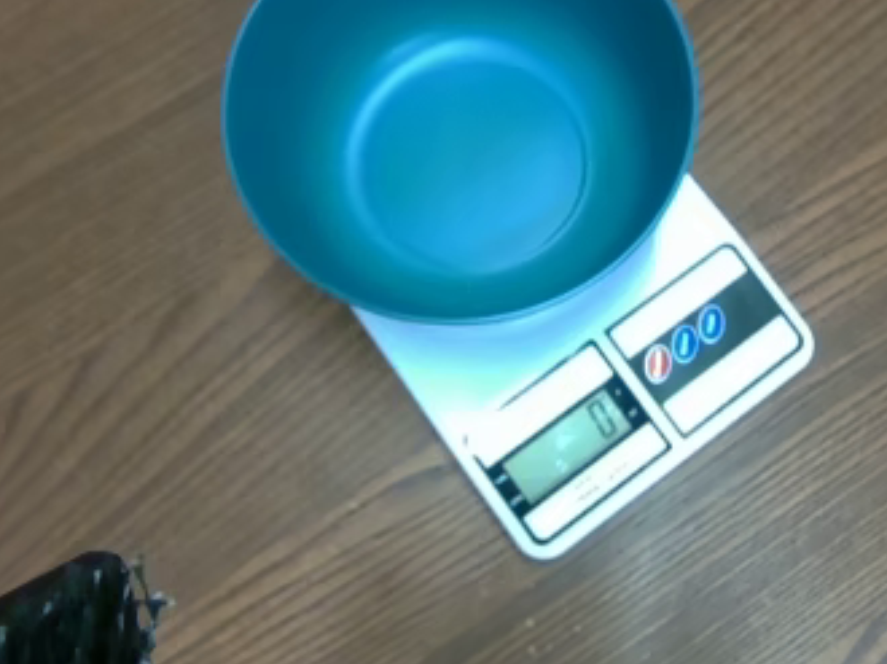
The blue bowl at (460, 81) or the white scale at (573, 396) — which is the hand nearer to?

white scale

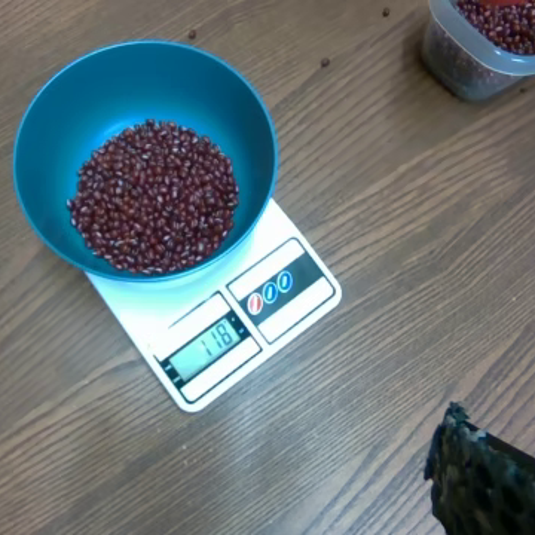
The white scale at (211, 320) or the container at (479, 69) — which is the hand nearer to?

white scale

